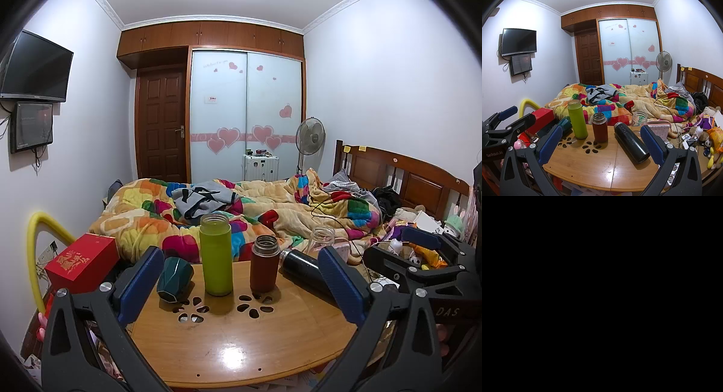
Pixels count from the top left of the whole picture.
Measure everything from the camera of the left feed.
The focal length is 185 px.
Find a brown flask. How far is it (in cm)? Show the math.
Position in the image: (264, 264)
Edges: (249, 265), (278, 268)
Size in the image = √((278 - 249)² + (268 - 265)²) = 29 px
Actual size ≈ 6.0 cm
Depth = focal length · actual size / size in the image = 185 · 6.0 / 29 = 38.3 cm
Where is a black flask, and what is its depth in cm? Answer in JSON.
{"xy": [304, 273], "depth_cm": 38.0}
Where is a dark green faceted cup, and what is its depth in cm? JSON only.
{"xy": [175, 283], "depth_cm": 32.7}
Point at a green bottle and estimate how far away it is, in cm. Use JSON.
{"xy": [216, 254], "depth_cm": 33.2}
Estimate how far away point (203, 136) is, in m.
2.188
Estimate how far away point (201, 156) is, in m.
2.265
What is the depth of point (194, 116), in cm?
208.9
